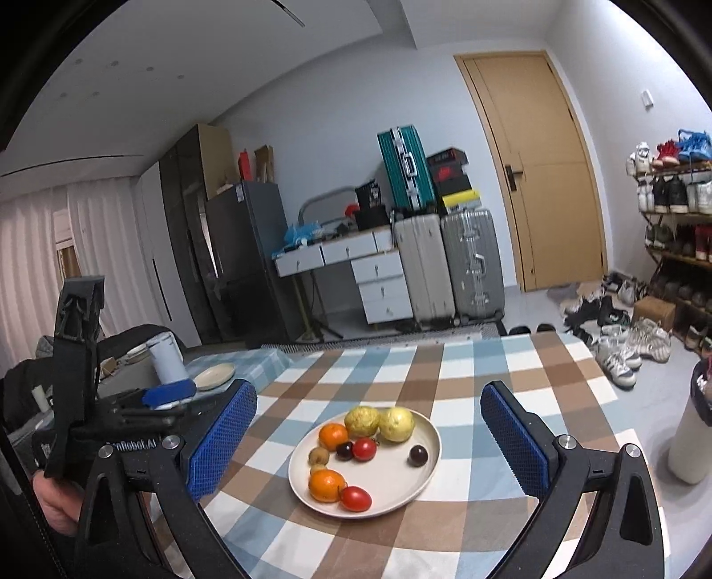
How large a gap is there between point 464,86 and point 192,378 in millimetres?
2829

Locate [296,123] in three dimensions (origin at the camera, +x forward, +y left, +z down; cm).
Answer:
(213.4, 70.1, -178.2)

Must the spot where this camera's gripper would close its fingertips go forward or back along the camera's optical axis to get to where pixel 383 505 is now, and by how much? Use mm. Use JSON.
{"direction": "forward", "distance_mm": 118}

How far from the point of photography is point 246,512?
10.03 inches

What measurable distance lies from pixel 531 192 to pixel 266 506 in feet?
8.170

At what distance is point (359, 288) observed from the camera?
6.477ft

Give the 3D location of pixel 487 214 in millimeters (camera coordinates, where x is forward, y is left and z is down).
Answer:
(1553, -753, -593)

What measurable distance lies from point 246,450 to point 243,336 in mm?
2257

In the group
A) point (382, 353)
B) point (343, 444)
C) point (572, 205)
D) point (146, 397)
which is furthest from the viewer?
point (572, 205)

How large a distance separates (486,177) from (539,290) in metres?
1.072

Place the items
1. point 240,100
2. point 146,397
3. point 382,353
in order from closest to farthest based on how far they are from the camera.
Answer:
point 146,397 < point 382,353 < point 240,100

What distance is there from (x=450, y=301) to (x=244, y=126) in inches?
108.52

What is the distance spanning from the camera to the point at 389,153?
5.421 ft

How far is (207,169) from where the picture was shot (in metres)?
2.059

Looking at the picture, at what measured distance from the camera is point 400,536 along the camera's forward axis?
0.204 meters

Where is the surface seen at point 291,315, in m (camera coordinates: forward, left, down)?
(2.301, 0.665, 0.064)

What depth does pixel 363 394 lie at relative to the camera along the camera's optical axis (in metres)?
0.499

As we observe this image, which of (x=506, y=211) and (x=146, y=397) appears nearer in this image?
(x=146, y=397)

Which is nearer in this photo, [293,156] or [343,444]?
[343,444]

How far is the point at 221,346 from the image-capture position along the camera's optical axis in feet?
8.144

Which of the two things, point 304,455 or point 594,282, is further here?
point 594,282

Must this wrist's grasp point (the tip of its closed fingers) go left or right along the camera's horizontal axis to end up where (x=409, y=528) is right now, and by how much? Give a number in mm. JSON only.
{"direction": "right", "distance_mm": 41}

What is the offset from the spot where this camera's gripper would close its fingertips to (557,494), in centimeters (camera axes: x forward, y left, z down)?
(-8.6, -4.6, 1.0)

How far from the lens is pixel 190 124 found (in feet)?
6.661

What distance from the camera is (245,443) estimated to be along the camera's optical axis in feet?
1.328

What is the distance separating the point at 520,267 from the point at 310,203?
6.360 feet

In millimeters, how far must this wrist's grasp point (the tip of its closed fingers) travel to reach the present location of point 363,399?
376
